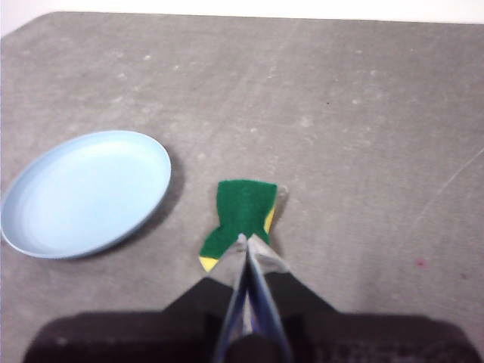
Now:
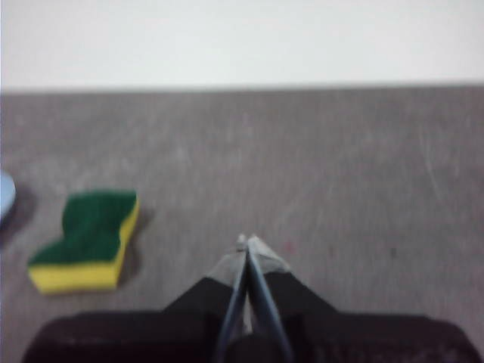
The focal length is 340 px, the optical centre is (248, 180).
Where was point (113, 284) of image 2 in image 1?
hidden
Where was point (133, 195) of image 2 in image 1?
[273, 185]
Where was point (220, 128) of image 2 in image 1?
[345, 87]
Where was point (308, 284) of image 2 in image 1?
[438, 309]
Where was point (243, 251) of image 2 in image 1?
on the gripper
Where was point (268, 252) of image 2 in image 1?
on the gripper
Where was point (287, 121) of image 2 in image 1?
[423, 82]
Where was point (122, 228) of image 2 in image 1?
[266, 220]
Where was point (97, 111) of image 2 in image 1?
[217, 52]
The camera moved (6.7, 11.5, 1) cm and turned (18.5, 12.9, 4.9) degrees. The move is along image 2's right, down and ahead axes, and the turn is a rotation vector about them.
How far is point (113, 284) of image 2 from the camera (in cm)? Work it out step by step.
Same point in image 1: hidden, so can't triangulate
Depth ≈ 28.3 cm
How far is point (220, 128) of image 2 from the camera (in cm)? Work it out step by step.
Same point in image 1: (345, 87)
Lens distortion: small
With the camera's turn undone = (345, 87) rotated by (-18.5, -12.9, -4.9) degrees = (260, 196)
Parallax in y = 196 - 128 = 68 px
Pixels from centre = 196 - 180 = 16 px
Depth = (focal length × move down - pixels from centre × move ahead) / parallax = (340 × 11.5 - 16 × 1) / 68 = (3910 - 16) / 68 = 3894 / 68 = 57.3 cm
